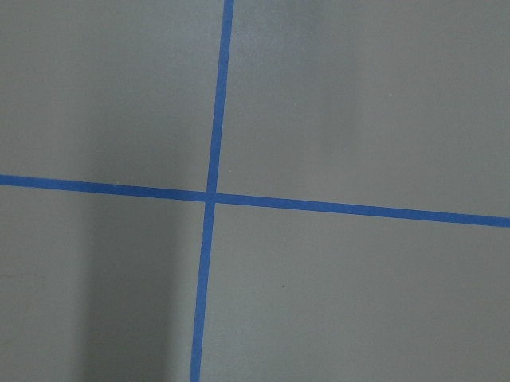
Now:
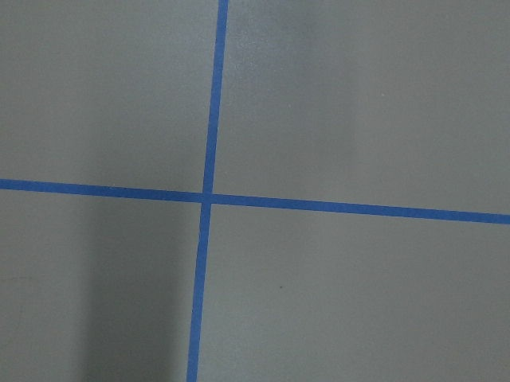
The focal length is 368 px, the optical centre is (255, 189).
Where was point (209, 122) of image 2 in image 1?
[214, 120]
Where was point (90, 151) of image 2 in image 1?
[92, 148]
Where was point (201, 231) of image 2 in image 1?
[204, 231]
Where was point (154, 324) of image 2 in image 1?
[158, 321]
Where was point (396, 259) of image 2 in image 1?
[397, 260]
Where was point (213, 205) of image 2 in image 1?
[217, 204]
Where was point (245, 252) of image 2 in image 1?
[249, 252]
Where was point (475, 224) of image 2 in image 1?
[476, 227]
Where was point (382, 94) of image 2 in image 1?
[390, 94]
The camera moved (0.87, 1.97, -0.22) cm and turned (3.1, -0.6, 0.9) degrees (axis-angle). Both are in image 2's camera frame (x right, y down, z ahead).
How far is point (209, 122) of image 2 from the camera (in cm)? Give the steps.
Same point in image 1: (214, 120)
Lens distortion: small
Without the rotation = (214, 120) rotated by (-3.1, 0.6, -0.9) degrees = (217, 141)
Disparity in y = 141 - 122 = 19 px
Pixels from centre = 141 - 189 = -48 px
Depth = (focal length · move down - pixels from centre · move ahead) / disparity = (368 · 1.97 - (-48) · (-0.22)) / 19 = (724.96 - 10.56) / 19 = 714.4 / 19 = 37.6 cm
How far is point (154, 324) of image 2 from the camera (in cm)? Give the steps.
Same point in image 1: (158, 321)
Lens distortion: small
Without the rotation = (158, 321) rotated by (-3.1, 0.6, -0.9) degrees = (162, 345)
Disparity in y = 345 - 324 = 21 px
Pixels from centre = 345 - 189 = 156 px
Depth = (focal length · move down - pixels from centre · move ahead) / disparity = (368 · 1.97 - 156 · (-0.22)) / 21 = (724.96 - (-34.32)) / 21 = 759.28 / 21 = 36.2 cm
